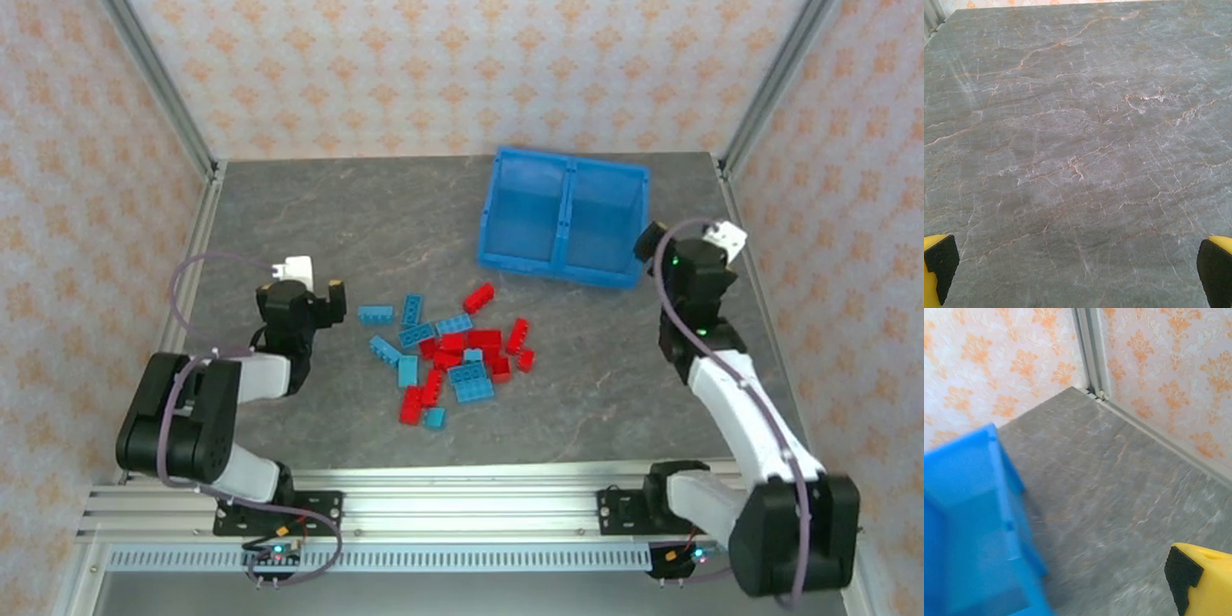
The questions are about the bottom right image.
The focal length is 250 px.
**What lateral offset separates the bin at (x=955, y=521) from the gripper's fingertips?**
13.5 cm left

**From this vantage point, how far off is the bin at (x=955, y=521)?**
39.3 cm

